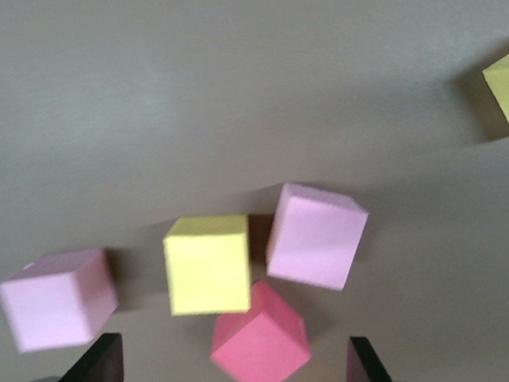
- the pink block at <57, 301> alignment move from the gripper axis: Left: 15.0 cm / down: 2.1 cm.
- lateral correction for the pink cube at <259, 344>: Right.
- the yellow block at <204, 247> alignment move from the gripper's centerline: Left: 3.1 cm / up: 2.4 cm.
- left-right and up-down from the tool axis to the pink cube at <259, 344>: Right: 1.0 cm / down: 5.9 cm.
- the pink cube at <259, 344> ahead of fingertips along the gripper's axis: 14.2 cm.
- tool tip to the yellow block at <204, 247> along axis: 12.6 cm.
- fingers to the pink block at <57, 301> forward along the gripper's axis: 13.6 cm.
